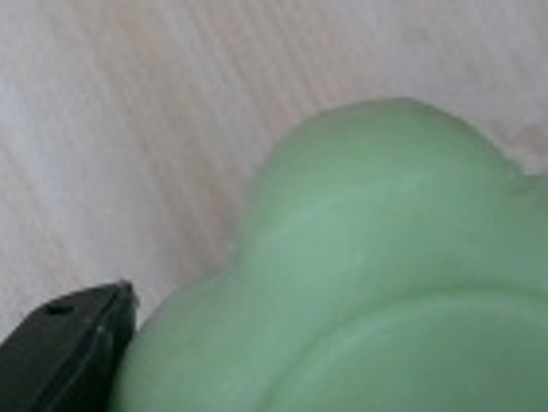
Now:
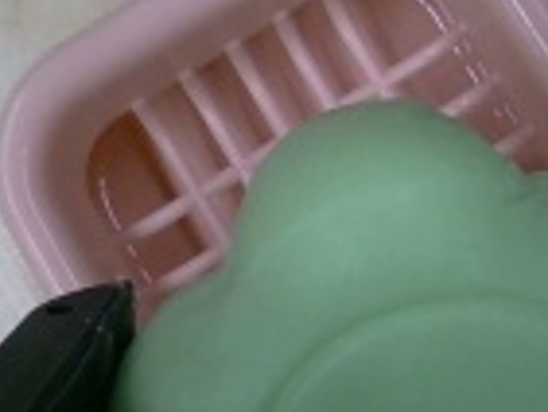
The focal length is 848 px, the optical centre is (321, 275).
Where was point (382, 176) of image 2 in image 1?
moved
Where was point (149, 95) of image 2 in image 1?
out of view
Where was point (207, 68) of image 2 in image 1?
out of view
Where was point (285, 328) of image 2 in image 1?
moved
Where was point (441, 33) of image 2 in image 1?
out of view
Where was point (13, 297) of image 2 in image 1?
out of view
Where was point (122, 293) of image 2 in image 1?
on the gripper
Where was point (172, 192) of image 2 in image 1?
out of view
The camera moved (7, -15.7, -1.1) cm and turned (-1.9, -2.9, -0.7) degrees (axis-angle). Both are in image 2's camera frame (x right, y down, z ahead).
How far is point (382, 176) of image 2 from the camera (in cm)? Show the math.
In image 1: it moved, so can't triangulate
Depth ≈ 7.1 cm
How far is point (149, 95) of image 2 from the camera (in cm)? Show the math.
In image 1: out of view, so can't triangulate
Depth ≈ 13.3 cm
